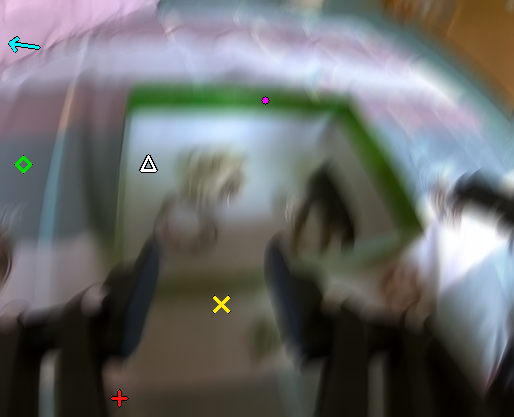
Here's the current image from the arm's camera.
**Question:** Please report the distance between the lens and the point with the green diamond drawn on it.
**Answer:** 257 mm

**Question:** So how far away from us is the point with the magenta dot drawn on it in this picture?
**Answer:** 326 mm

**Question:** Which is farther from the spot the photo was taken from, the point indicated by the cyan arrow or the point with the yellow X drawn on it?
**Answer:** the point indicated by the cyan arrow

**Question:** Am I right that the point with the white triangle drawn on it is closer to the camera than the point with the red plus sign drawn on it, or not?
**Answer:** no

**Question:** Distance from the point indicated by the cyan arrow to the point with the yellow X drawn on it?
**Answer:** 510 mm

